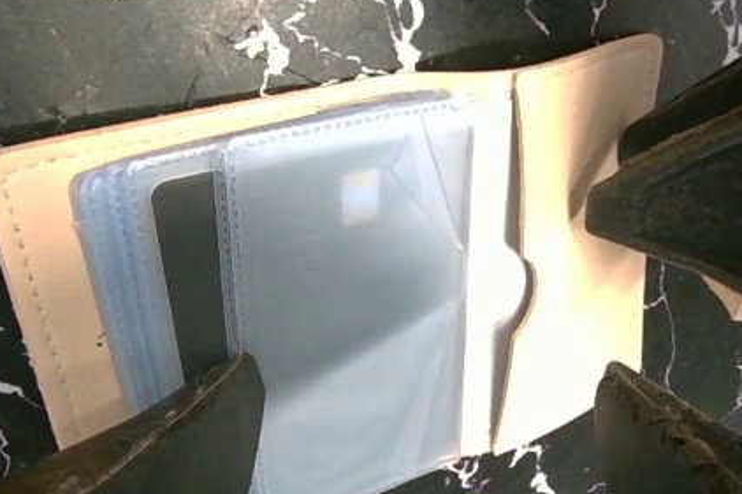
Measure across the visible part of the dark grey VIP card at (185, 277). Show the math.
Physical size ~ 1.0 cm
Edges: (166, 280), (222, 274)
Size in pixels = sqrt((222 - 166)**2 + (280 - 274)**2) = 56 px
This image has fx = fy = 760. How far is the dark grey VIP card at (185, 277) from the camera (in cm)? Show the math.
Depth = focal length * physical size / size in pixels = 760 * 1.0 / 56 = 13.6 cm
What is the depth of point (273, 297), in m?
0.15
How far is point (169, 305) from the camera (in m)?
0.14
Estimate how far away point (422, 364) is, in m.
0.18
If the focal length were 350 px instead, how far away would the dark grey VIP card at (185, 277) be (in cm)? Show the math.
Depth = focal length * physical size / size in pixels = 350 * 1.0 / 56 = 6.2 cm
